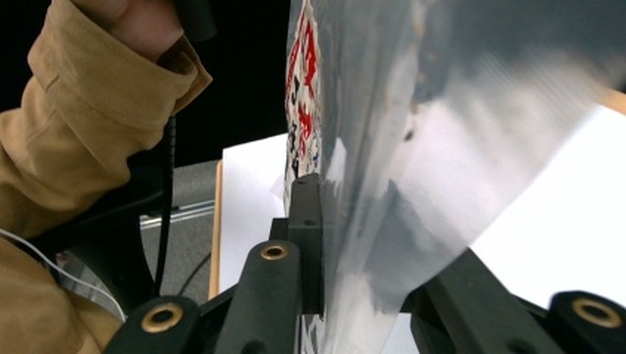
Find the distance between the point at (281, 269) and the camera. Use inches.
That's 2.7 inches.
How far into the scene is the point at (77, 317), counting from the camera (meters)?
I'd say 0.302 meters.
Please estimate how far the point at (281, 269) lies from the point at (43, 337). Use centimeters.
28.8 centimeters or so.
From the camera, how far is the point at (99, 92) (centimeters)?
Close to 26.6 centimeters.
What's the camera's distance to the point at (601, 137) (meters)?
Somewhere near 0.369 meters.
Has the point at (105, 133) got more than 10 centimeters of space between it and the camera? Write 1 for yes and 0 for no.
1
